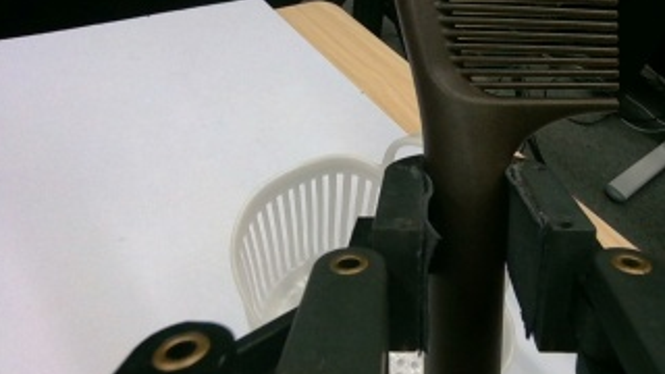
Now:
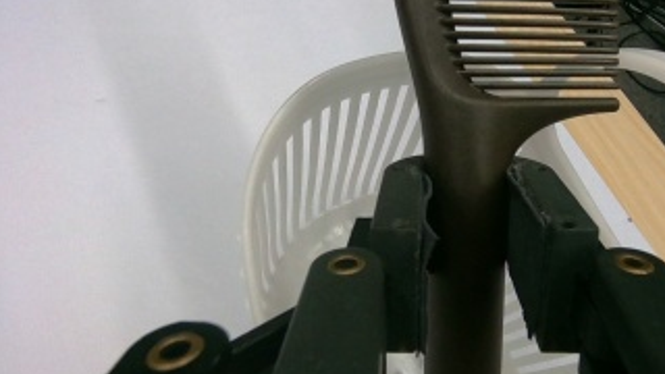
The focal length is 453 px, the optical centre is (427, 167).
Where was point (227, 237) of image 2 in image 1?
[225, 305]
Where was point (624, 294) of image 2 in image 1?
on the gripper
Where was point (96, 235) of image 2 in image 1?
[137, 322]
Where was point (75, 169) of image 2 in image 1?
[115, 283]
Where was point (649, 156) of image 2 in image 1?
hidden
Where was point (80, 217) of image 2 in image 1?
[124, 313]
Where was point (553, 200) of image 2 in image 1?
on the gripper
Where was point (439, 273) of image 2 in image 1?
on the gripper
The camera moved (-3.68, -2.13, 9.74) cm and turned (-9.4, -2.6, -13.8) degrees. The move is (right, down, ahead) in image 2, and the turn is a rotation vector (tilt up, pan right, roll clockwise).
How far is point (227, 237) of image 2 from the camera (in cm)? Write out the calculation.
In image 1: (225, 305)
Lens distortion: small
Corrected for the turn = (225, 305) rotated by (9.4, 2.6, 13.8) degrees = (237, 179)
Shift in y = 179 - 237 = -58 px
Pixels from centre = 179 - 167 = 12 px
Depth = (focal length · move down - pixels from centre · move ahead) / shift = (453 · (-2.13) - 12 · 9.74) / (-58) = (-964.89 - 116.88) / (-58) = -1081.77 / (-58) = 18.7 cm
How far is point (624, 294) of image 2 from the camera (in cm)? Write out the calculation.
In image 1: it moves with the camera, so can't triangulate
Depth by eye ≈ 6.2 cm
